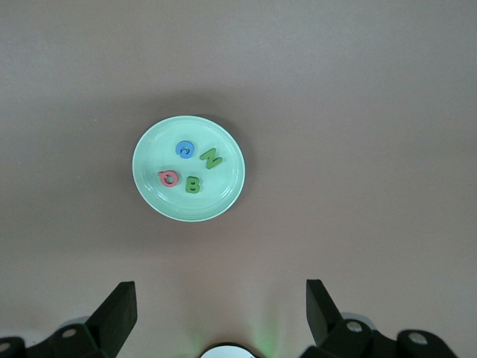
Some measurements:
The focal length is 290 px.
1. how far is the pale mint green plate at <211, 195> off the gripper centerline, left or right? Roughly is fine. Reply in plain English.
Seen from the wrist camera, the pale mint green plate at <211, 195> is offset from the fingertips by 0.04 meters to the left.
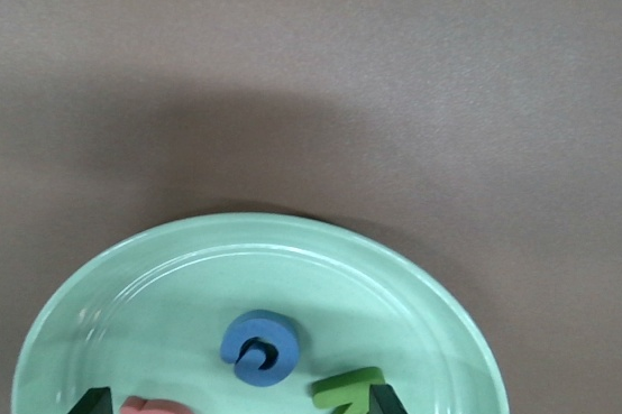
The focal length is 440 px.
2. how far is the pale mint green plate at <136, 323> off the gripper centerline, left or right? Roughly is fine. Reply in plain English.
Seen from the wrist camera, the pale mint green plate at <136, 323> is offset from the fingertips by 0.05 meters to the left.
